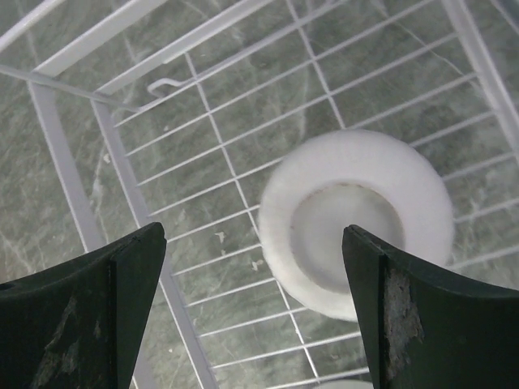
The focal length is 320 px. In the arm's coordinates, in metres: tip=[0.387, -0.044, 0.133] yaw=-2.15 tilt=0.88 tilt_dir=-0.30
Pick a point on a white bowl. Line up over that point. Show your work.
White bowl: at (361, 177)
Where the gripper would land: (281, 218)
Offset right in the picture ≈ 0.044 m
Offset up in the picture ≈ 0.024 m
Picture right, in the arm's axes = (cos(yaw), sin(yaw)) = (cos(-2.15), sin(-2.15)) = (-0.547, -0.837)
Picture up, in the arm's axes = (-sin(yaw), cos(yaw)) = (0.837, -0.547)
Move = offset right · picture right + offset up · picture up = 0.044 · (-0.547, -0.837) + 0.024 · (0.837, -0.547) = (-0.004, -0.050) m
New position = tip + move = (0.387, -0.044) + (-0.004, -0.050) = (0.383, -0.094) m
Length of the move = √((-0.004)² + (-0.050)²) = 0.050 m
Lined up before moving (within 0.02 m)? 0.050 ≥ 0.02, so no
